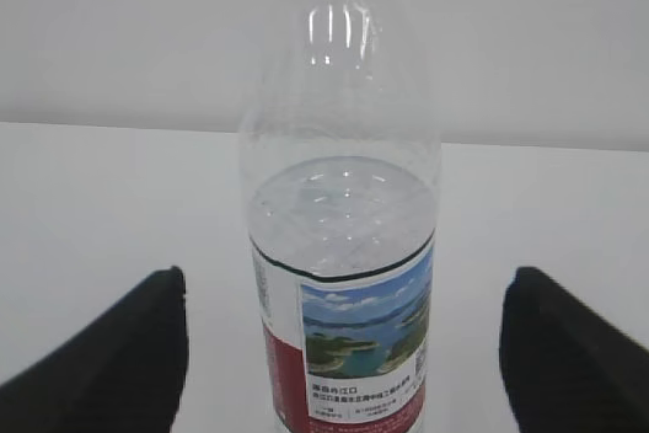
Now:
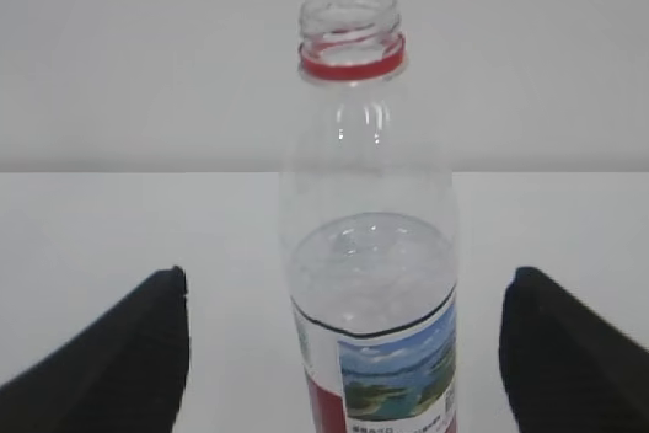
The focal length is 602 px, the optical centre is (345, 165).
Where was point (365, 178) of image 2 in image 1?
[341, 101]
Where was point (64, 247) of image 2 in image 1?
[14, 198]
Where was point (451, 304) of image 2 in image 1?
[428, 252]
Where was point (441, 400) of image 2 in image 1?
[412, 359]
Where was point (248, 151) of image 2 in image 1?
[218, 109]
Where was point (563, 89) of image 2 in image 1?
[550, 57]
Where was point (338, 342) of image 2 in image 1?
[301, 286]
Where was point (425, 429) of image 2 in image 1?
[393, 391]
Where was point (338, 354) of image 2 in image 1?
[301, 301]
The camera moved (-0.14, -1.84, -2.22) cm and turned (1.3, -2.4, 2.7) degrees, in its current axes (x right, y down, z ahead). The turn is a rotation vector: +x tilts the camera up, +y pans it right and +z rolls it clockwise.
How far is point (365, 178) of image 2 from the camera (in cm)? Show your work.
Same point in image 1: (341, 101)
Lens distortion: small
With the camera's turn undone = (341, 101) rotated by (-1.3, 2.4, -2.7) degrees = (364, 114)
Shift in y = 114 - 178 = -64 px
Pixels from centre = 114 - 165 = -51 px
Depth = (focal length * move down - pixels from centre * move ahead) / shift = (602 * (-1.84) - (-51) * (-2.22)) / (-64) = (-1107.68 - 113.22) / (-64) = -1220.9 / (-64) = 19.1 cm
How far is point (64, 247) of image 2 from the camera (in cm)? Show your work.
Same point in image 1: (14, 198)
Lens distortion: small
With the camera's turn undone = (14, 198) rotated by (-1.3, 2.4, -2.7) degrees = (48, 226)
Shift in y = 226 - 247 = -21 px
Pixels from centre = 226 - 165 = 61 px
Depth = (focal length * move down - pixels from centre * move ahead) / shift = (602 * (-1.84) - 61 * (-2.22)) / (-21) = (-1107.68 - (-135.42)) / (-21) = -972.26 / (-21) = 46.3 cm
